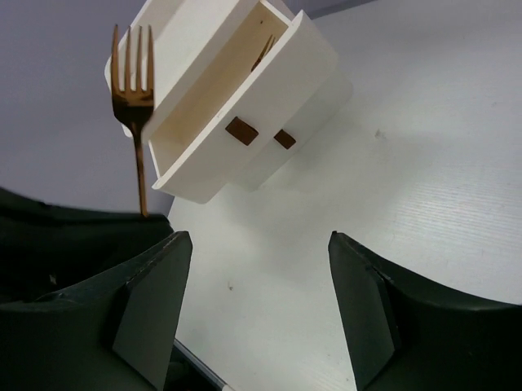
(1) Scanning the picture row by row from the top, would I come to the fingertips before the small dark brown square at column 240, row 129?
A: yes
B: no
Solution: B: no
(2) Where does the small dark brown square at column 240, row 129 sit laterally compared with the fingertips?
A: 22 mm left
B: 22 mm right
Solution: A: 22 mm left
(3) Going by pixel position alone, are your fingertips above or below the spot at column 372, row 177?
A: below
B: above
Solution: A: below
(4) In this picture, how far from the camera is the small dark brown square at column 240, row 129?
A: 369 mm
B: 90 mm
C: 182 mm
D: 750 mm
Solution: A: 369 mm
